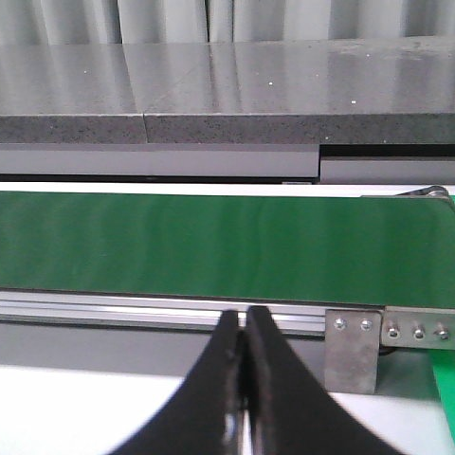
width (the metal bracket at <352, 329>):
3.3 centimetres.
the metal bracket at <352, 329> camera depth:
29.4 centimetres.
